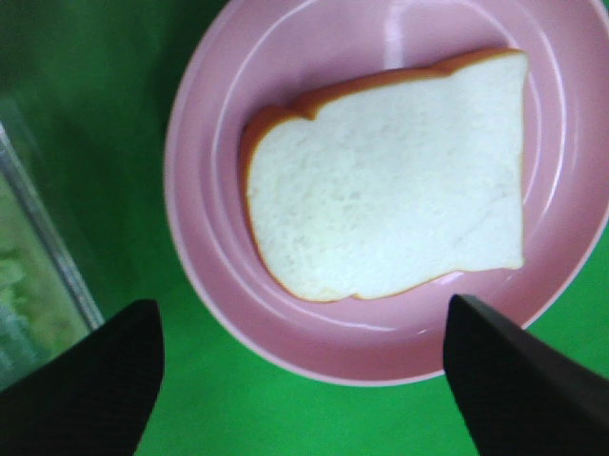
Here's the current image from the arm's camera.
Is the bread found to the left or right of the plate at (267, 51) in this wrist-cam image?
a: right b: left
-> a
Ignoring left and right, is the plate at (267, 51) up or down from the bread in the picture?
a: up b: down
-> a
